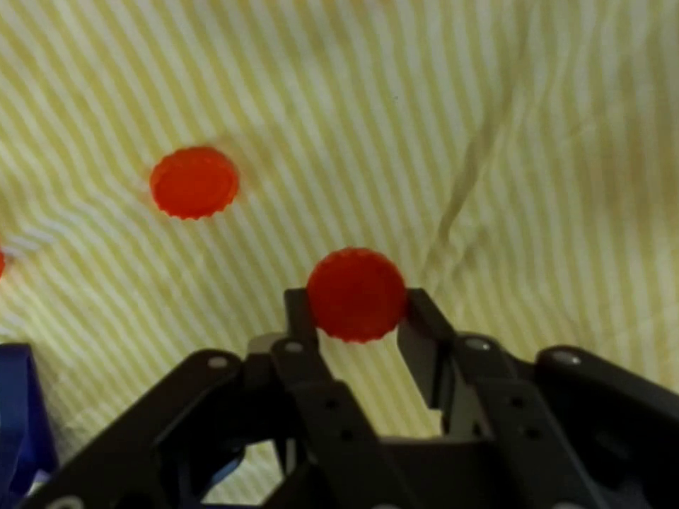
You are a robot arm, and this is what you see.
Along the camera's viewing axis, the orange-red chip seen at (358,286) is 15.1 cm out.
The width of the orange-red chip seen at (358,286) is 2.8 cm.
